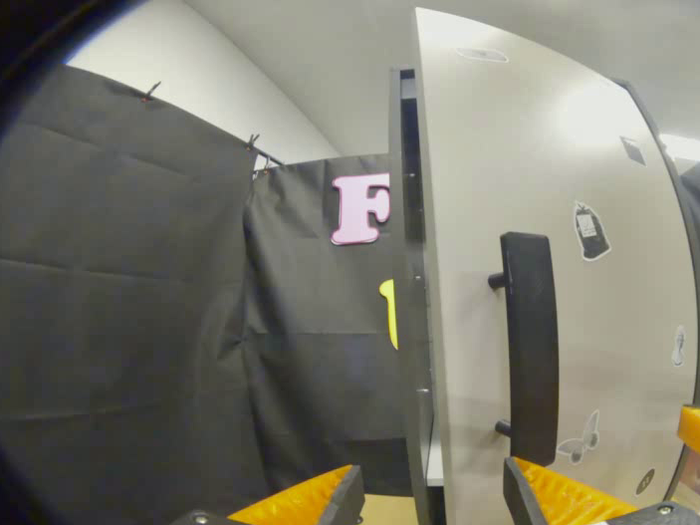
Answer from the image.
Query: For pixel (384,373) and pixel (265,219), which is farther from the camera?
Result: pixel (265,219)
Query: Tell me which of pixel (154,290) and pixel (269,190) sits nearer to the lens.
Result: pixel (154,290)
Query: Could you check which is nearer to the camera, pixel (406,492) or pixel (368,242)?
Result: pixel (406,492)
Query: Determine whether pixel (380,330) is positioned at a distance of less than 170 centimetres from the camera.
Result: yes
